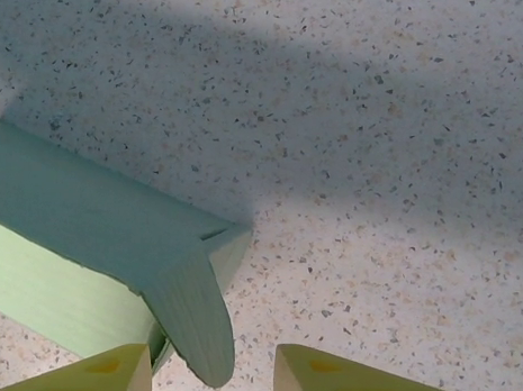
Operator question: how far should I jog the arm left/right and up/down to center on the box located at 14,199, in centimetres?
left by 4cm and up by 3cm
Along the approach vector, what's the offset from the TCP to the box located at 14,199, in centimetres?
2cm
